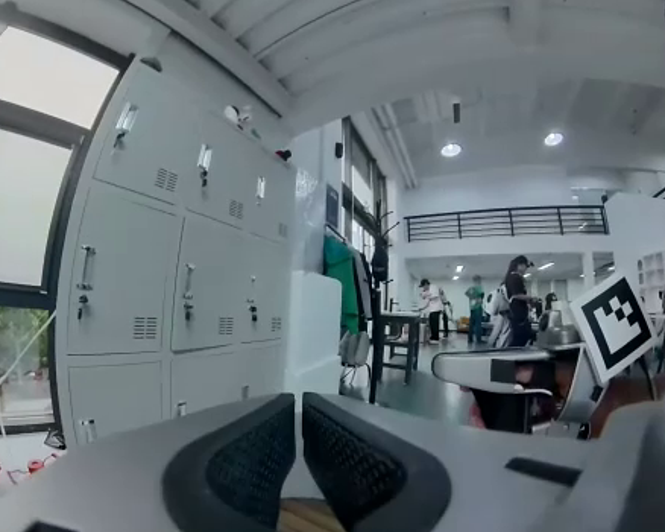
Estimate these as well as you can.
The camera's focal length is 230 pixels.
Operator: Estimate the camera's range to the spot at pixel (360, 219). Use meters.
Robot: Somewhere near 4.306 meters.
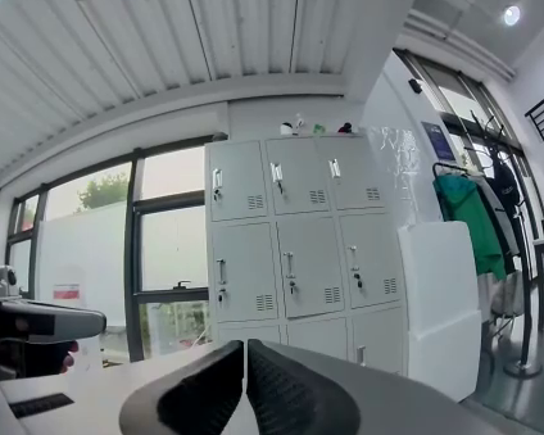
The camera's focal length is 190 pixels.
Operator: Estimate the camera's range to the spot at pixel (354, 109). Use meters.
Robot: Somewhere near 1.804 meters.
